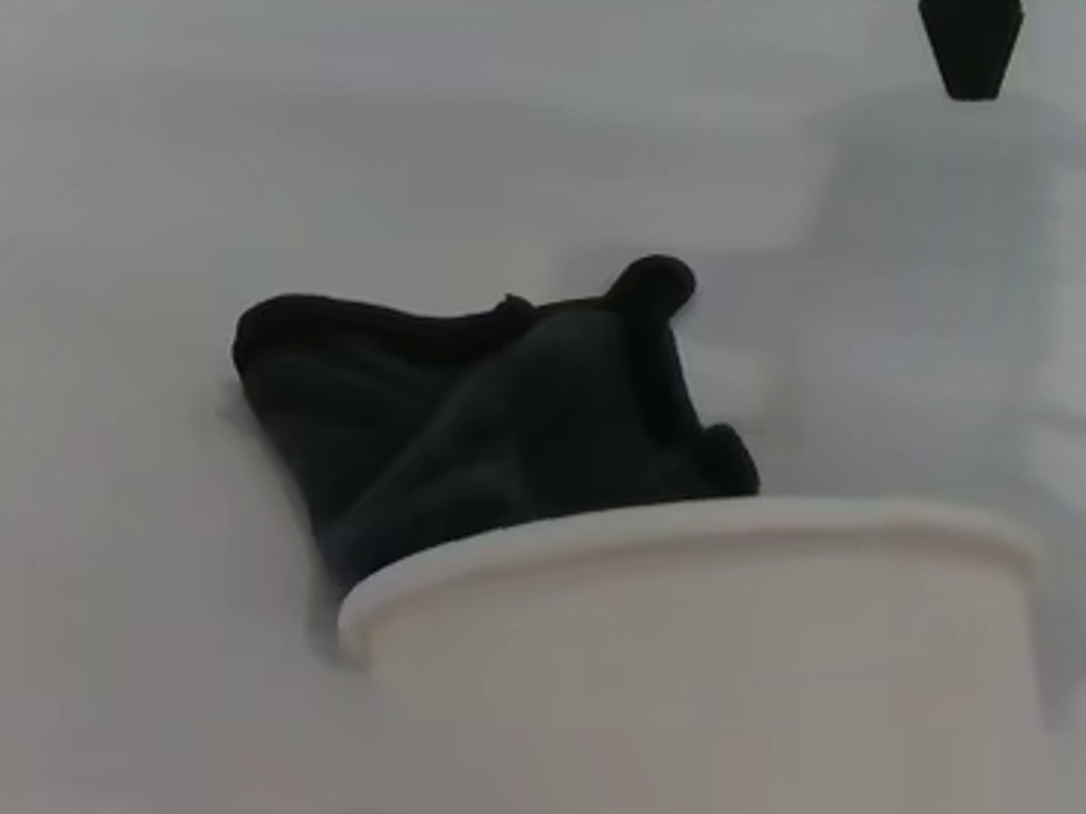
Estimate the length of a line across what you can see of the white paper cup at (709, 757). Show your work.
True size ≈ 10.0 cm
Endpoints: (399, 757), (1042, 757)
Size in the image = 1042 - 399 = 643 px
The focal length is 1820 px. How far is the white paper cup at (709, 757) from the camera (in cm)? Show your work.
Distance = focal length · true size / size in the image = 1820 · 10.0 / 643 = 28.3 cm
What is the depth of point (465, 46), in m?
0.683
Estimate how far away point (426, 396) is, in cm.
36.9
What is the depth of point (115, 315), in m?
0.451
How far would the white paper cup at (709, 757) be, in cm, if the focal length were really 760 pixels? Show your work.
Distance = focal length · true size / size in the image = 760 · 10.0 / 643 = 11.8 cm
